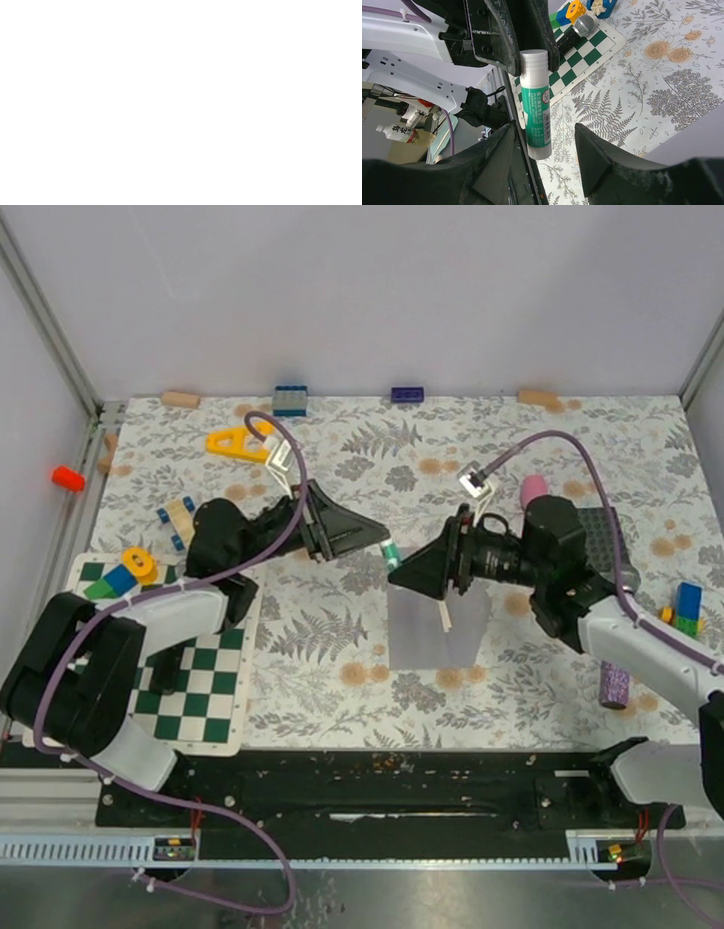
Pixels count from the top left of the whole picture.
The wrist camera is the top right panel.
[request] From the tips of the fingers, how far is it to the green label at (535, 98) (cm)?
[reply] Approx. 3.6 centimeters.
